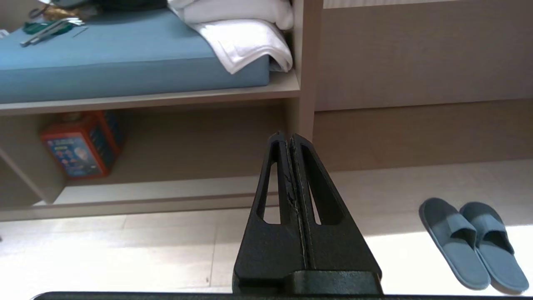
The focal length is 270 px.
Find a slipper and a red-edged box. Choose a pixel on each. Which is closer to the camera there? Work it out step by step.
Slipper: pixel (452, 232), depth ≈ 72.8 cm
Red-edged box: pixel (73, 138), depth ≈ 81.2 cm
Depths: 72.8 < 81.2
Closer: slipper
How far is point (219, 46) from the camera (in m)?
0.585
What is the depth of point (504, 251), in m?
0.724
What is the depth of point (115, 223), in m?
0.869
